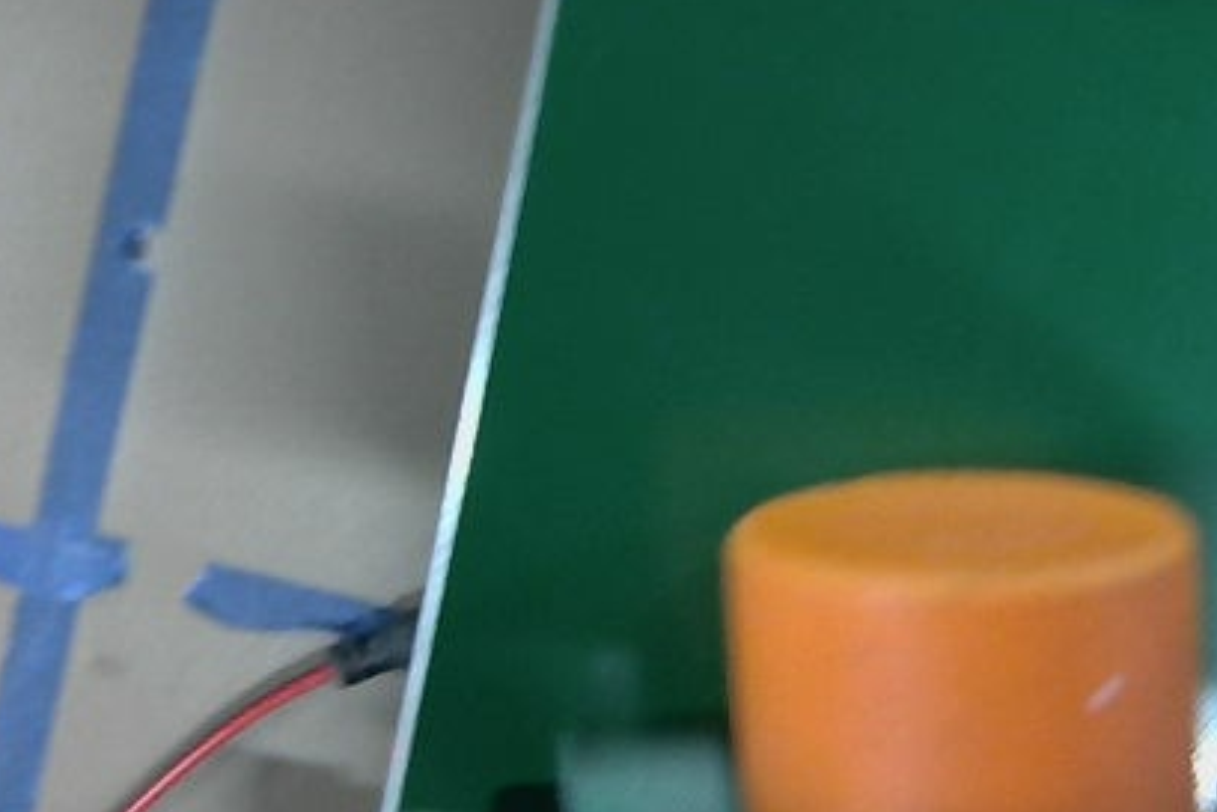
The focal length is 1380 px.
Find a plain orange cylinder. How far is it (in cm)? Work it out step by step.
Pixel: (962, 649)
Edges: (741, 769), (1187, 758)
Span in pixels = sqrt((1187 - 741)^2 + (769 - 758)^2) = 446 px
Real span: about 4.3 cm
Depth = focal length * real span / span in pixels = 1380 * 4.3 / 446 = 13.3 cm
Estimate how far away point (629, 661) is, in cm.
15.2
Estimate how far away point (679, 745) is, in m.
0.152
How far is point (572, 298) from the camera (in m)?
0.148
